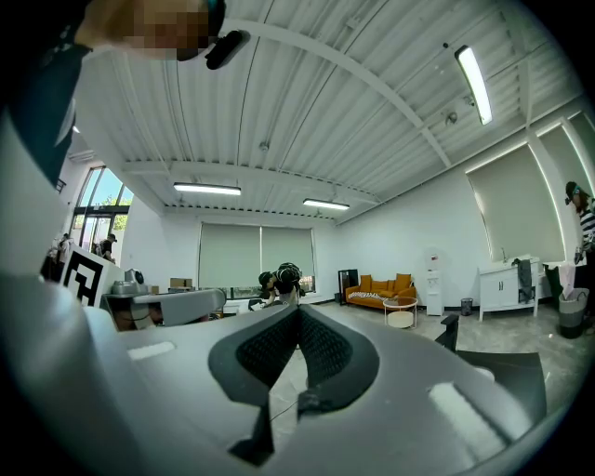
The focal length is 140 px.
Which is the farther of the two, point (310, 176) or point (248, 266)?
point (248, 266)

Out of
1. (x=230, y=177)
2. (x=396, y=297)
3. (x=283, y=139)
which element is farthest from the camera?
(x=396, y=297)

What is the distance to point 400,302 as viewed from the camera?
2018mm

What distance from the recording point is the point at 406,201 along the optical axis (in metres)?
2.646

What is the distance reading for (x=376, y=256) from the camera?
132.72 inches

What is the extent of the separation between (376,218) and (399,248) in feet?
3.223

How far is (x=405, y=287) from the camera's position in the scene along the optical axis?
7.937 ft

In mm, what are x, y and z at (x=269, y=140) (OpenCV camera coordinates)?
(-414, -1225, 1585)

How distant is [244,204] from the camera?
3235mm

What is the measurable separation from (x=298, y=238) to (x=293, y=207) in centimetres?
106.4

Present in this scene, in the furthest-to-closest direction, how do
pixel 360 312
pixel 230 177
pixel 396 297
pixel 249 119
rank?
pixel 360 312 → pixel 396 297 → pixel 230 177 → pixel 249 119

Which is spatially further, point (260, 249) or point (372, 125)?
point (260, 249)

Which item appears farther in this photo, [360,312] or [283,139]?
[360,312]

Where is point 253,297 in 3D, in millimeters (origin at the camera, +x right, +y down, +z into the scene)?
(-1281, 1642, 3471)

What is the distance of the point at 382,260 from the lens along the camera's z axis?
3.185 m

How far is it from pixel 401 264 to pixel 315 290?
2.447 m

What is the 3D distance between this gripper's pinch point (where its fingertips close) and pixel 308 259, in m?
4.234

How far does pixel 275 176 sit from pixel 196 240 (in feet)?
8.769

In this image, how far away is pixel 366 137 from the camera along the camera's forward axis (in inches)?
60.75

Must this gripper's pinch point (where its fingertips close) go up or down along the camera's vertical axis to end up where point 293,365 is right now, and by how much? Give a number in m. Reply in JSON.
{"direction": "down", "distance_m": 1.449}

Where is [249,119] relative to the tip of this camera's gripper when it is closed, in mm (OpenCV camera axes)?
(-566, -1346, 1136)

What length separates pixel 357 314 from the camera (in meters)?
2.664

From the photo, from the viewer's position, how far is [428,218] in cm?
221.7

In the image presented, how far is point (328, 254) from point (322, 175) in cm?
268.4

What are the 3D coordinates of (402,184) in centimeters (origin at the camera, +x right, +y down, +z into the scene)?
(218.8, -111.3, 256.5)

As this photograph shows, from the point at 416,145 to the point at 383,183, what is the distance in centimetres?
113.6

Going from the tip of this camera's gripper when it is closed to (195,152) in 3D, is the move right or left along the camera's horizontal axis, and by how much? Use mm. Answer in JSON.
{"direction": "left", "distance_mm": 1474}
